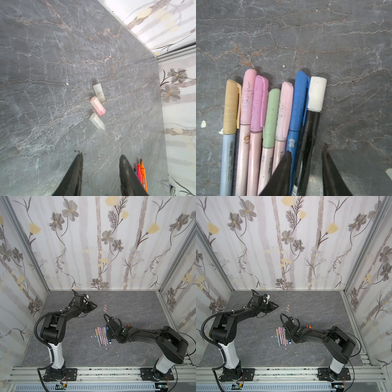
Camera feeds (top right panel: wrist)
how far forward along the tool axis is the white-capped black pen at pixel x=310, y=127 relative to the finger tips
That'd be 2.2cm.
